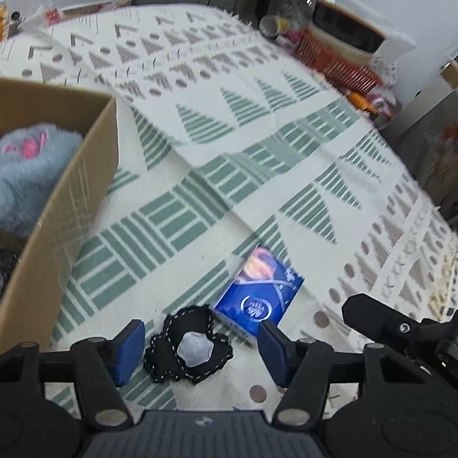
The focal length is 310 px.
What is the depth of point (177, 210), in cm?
28.3
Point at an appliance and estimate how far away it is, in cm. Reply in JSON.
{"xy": [344, 52], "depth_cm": 46.8}
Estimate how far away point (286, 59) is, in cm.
50.1
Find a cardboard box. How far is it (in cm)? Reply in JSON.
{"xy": [55, 241], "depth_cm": 16.5}
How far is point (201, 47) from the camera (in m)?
0.435
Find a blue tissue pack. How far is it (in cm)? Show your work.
Location: (258, 293)
Endpoints: (234, 277), (285, 312)
Size in the image = sqrt((285 - 234)**2 + (312 - 277)**2) = 62 px
Real size ~ 5.1 cm
Depth = focal length * real size / size in the image = 310 * 5.1 / 62 = 25.5 cm
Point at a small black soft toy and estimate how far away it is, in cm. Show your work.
Location: (189, 356)
Endpoints: (165, 319), (202, 380)
Size in the image = sqrt((202 - 165)**2 + (380 - 319)**2) = 71 px
Real size ~ 5.4 cm
Depth = focal length * real size / size in the image = 310 * 5.4 / 71 = 23.6 cm
